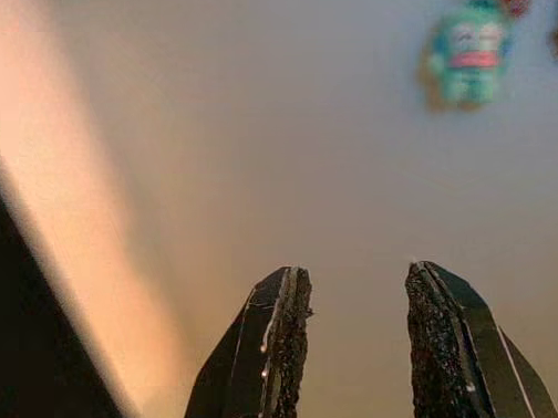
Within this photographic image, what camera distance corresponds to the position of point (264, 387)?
0.073 metres

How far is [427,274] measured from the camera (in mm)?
102

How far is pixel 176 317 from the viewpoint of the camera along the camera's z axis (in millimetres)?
789

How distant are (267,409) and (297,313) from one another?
31 millimetres

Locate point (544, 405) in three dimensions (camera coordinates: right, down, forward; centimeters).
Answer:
(4.1, 3.0, 6.6)

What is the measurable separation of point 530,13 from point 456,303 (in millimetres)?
412

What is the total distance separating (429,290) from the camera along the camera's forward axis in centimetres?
9.7

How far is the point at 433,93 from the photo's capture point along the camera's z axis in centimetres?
45.3

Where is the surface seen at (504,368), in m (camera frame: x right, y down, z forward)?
(0.037, 0.026, 0.071)

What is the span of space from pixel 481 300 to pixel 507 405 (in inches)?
0.93

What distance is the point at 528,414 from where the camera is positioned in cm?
6.4

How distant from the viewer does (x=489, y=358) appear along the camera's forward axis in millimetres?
72

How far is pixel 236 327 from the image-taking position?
85 millimetres

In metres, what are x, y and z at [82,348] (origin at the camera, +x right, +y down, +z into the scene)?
(-0.286, 0.205, 0.669)

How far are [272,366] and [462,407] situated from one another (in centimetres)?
3.2

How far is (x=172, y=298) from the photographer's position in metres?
0.778
